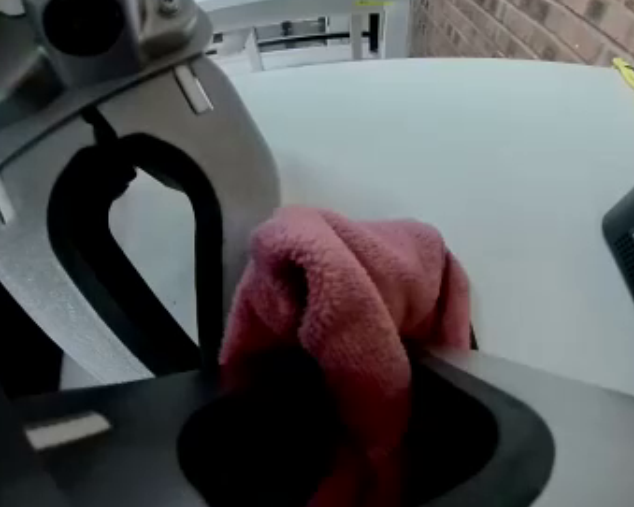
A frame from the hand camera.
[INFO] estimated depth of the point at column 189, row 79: 2.8 in.
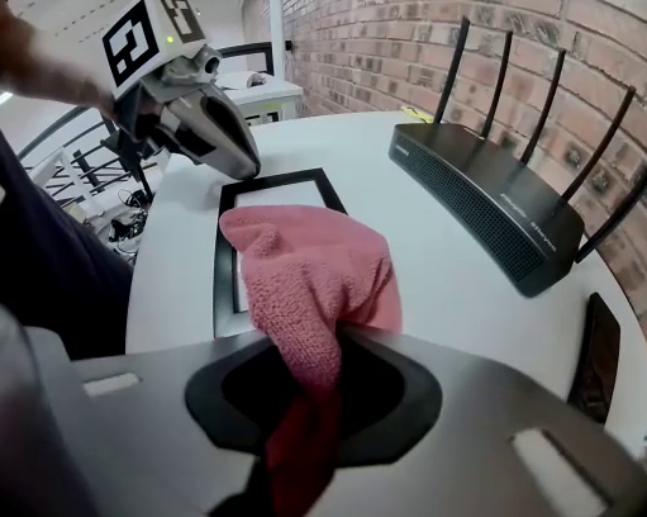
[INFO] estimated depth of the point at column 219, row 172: 8.4 in.
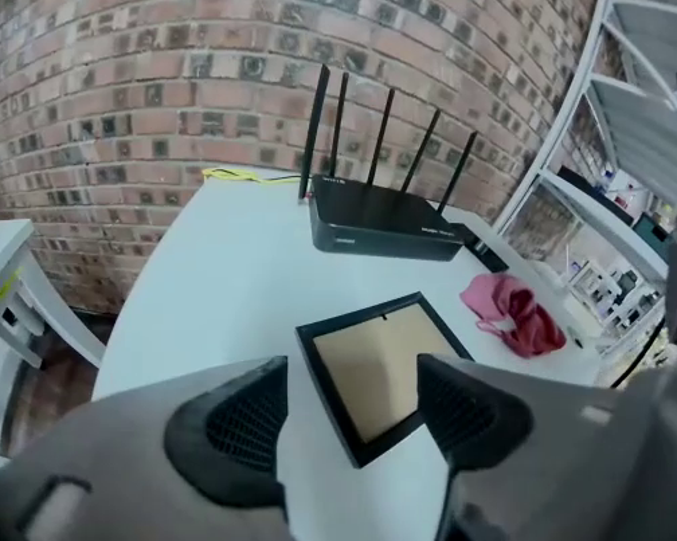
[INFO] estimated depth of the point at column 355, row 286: 9.2 in.
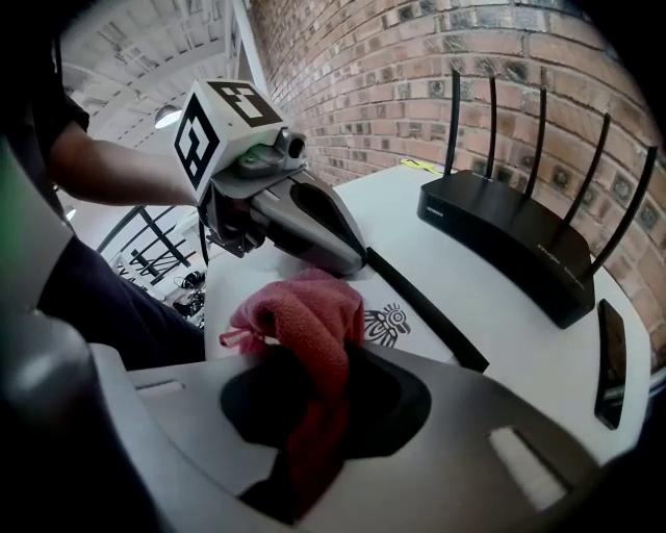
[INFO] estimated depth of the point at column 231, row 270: 8.4 in.
